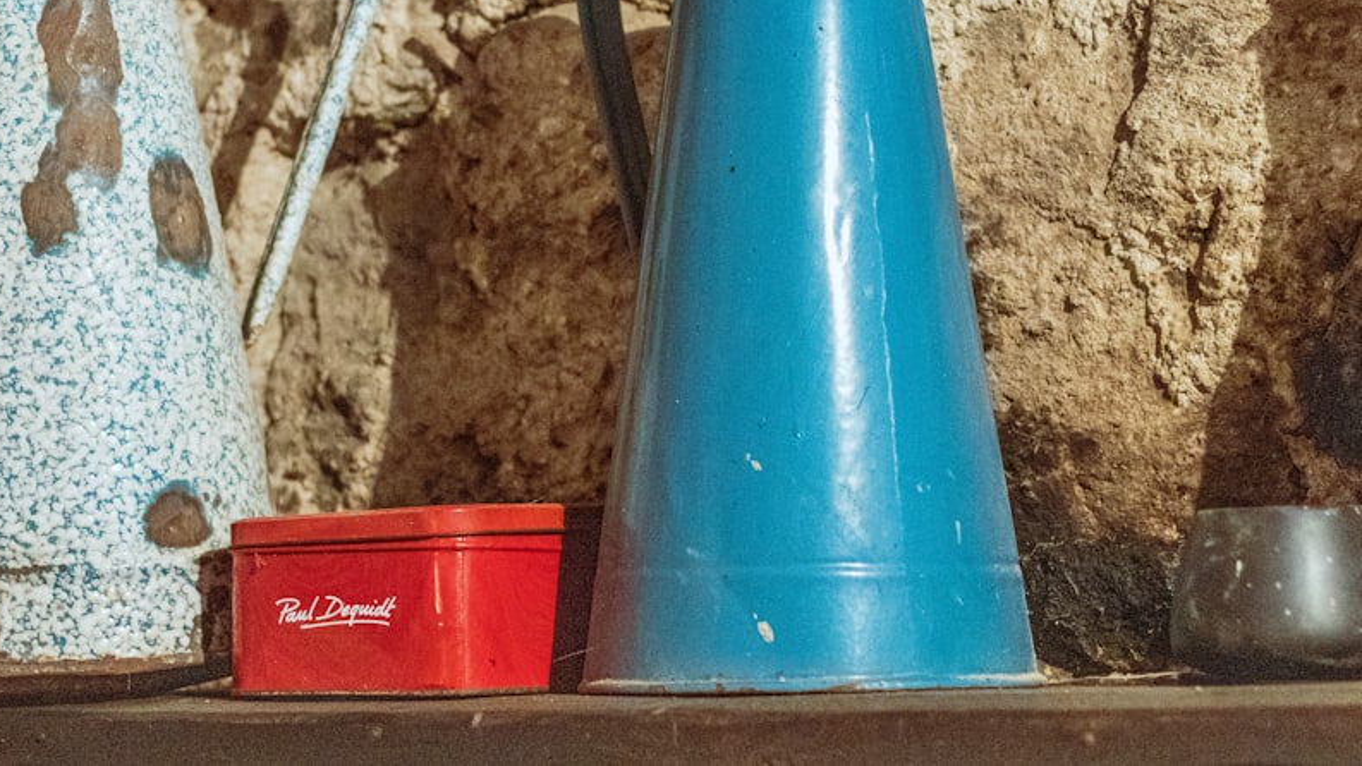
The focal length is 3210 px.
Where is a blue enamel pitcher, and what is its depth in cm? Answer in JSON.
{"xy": [797, 275], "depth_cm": 122.6}
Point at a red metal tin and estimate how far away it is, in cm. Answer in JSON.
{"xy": [395, 600], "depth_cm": 125.2}
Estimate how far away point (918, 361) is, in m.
1.228
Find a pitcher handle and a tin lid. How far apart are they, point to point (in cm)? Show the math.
Pitcher handle: pixel (347, 38), depth: about 142.3 cm
Tin lid: pixel (401, 524), depth: about 125.1 cm
Offset across the image: about 20.0 cm
Depth offset = 142.3 - 125.1 = 17.2 cm
Total distance = sqrt(offset across the image^2 + depth offset^2) = sqrt(20.0^2 + 17.2^2) = 26.4 cm
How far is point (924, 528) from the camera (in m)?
1.207
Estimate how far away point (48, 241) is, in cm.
133.5
